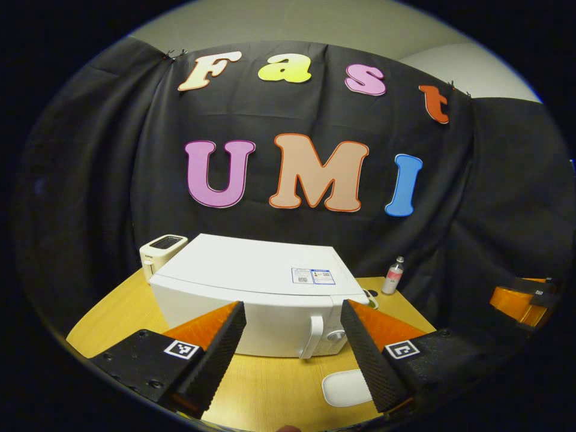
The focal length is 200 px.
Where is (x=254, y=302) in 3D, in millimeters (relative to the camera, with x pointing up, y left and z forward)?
(-152, 54, 269)

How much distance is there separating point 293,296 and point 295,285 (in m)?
0.034

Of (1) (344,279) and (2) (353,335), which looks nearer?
(2) (353,335)

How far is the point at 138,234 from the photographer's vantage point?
2.397 feet

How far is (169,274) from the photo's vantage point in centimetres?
28.9

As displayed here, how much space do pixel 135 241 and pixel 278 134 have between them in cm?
87.9

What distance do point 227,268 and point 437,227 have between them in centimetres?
87.2

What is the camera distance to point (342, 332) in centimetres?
29.6

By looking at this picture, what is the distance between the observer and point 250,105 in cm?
64.5

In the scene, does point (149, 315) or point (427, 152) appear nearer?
point (149, 315)

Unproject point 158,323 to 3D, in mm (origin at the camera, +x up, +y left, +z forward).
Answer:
(-345, 378, 372)

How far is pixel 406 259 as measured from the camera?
742 millimetres

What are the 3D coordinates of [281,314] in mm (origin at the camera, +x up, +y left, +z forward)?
(-181, 11, 276)

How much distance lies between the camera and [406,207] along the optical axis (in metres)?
0.679

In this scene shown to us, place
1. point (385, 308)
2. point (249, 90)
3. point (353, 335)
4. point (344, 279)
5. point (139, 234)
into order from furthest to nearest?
point (139, 234) > point (249, 90) > point (385, 308) > point (344, 279) > point (353, 335)

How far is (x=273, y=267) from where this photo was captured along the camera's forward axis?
0.384 metres

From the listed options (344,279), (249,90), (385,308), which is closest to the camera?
(344,279)

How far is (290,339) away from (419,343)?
0.318 metres

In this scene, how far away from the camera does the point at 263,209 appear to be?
726 millimetres

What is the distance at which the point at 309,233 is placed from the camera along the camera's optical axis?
0.739 m

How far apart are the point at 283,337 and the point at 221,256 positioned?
235mm

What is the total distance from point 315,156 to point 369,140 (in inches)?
8.75
